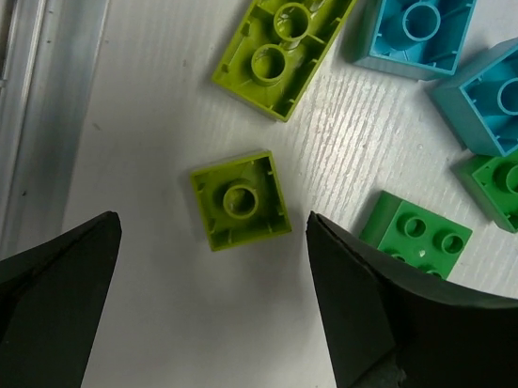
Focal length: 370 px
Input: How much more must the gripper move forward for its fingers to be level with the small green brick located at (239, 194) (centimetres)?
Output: 0.6cm
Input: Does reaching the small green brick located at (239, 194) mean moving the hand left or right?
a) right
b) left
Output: a)
